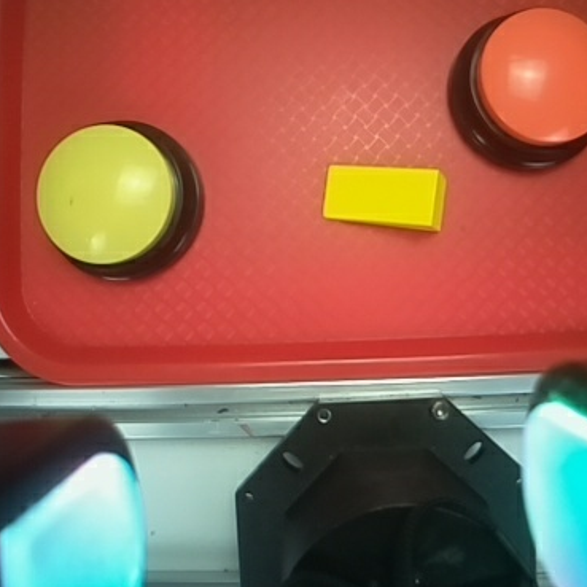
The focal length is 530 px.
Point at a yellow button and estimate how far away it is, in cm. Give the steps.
Pixel: (107, 183)
Edges: (56, 245), (155, 146)
Size in pixels = sqrt((155 - 56)**2 + (245 - 146)**2) = 140 px
Actual size ~ 7.0 cm
Distance = focal length * actual size / size in pixels = 530 * 7.0 / 140 = 26.5 cm
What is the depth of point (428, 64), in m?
0.30
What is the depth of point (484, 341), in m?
0.29
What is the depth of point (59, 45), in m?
0.29
